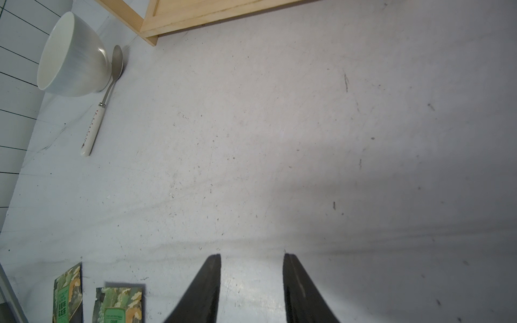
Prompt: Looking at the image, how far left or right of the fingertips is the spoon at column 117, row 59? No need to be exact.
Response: 0.23 m left

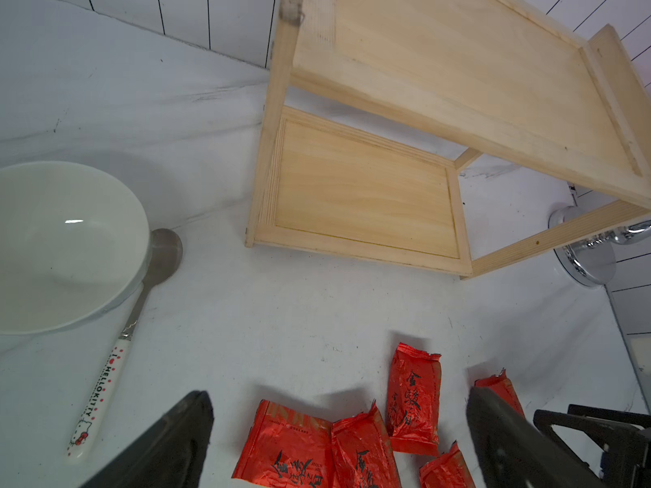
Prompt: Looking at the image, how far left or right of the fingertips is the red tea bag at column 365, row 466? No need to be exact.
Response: 0.03 m right

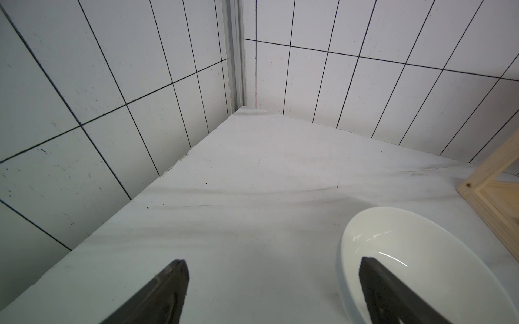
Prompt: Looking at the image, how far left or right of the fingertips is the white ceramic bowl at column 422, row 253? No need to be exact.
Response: 0.14 m right

